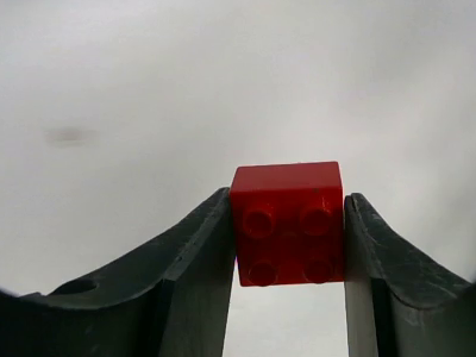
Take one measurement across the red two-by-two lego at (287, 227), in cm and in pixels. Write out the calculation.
Real span: about 3.5 cm
Endpoints: (284, 165), (291, 283)
Span in pixels = sqrt((291 - 284)^2 + (283 - 165)^2) = 118 px
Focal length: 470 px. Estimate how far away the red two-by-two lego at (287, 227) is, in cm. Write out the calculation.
Depth = focal length * real span / span in pixels = 470 * 3.5 / 118 = 13.9 cm
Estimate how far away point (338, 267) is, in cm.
13.6
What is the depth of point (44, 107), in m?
0.26
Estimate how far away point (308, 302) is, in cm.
40.7
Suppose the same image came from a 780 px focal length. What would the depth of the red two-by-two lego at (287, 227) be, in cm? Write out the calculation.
Depth = focal length * real span / span in pixels = 780 * 3.5 / 118 = 23.1 cm
